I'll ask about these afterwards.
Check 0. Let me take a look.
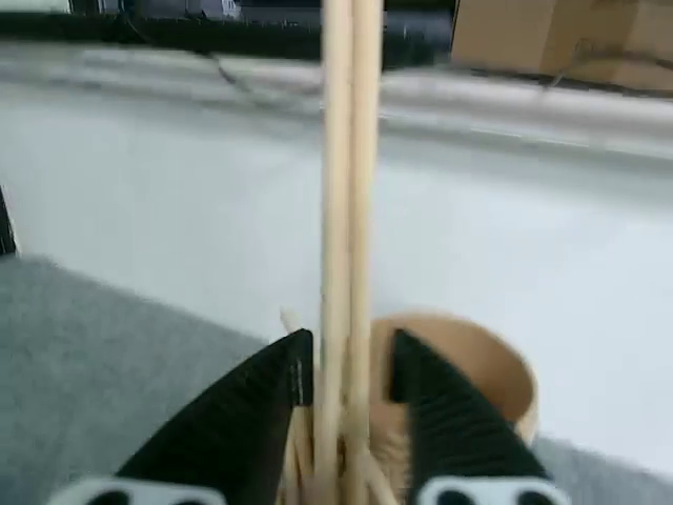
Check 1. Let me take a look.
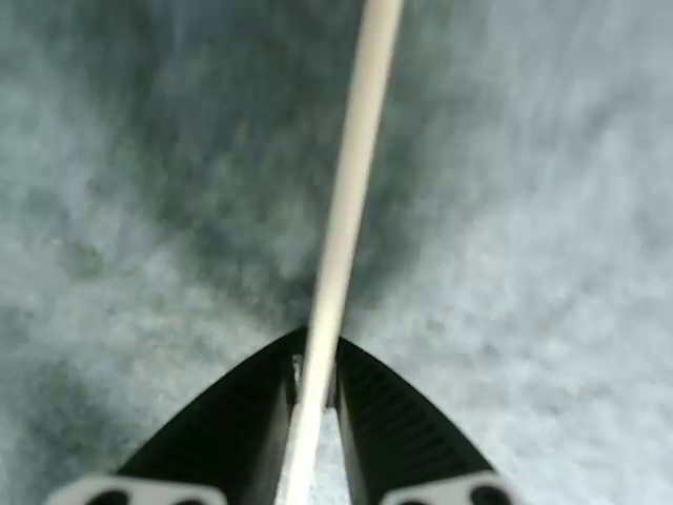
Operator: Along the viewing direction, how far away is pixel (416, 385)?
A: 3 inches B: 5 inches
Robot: B: 5 inches
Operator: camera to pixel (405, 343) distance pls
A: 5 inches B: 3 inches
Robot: A: 5 inches
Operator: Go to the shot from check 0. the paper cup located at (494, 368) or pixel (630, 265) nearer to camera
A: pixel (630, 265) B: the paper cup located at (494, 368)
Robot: B: the paper cup located at (494, 368)
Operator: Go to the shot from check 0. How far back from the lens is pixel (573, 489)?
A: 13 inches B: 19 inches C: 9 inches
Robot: A: 13 inches
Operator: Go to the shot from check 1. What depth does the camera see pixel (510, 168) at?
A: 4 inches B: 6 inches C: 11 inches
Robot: A: 4 inches
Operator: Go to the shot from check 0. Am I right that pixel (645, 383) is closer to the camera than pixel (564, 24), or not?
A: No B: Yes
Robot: A: No
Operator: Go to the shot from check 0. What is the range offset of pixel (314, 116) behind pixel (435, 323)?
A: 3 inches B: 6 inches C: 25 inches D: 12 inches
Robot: B: 6 inches
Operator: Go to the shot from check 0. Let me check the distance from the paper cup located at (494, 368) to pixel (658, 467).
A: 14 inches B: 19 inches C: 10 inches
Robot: C: 10 inches
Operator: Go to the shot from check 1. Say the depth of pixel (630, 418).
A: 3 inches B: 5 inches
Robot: B: 5 inches
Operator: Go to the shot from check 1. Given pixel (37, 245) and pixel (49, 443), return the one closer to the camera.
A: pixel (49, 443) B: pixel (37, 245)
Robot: B: pixel (37, 245)
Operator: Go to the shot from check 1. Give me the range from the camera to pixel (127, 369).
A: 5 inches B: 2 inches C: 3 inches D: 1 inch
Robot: A: 5 inches
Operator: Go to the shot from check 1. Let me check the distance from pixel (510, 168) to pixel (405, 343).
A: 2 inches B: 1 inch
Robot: A: 2 inches
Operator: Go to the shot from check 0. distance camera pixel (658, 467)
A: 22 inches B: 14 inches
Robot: B: 14 inches
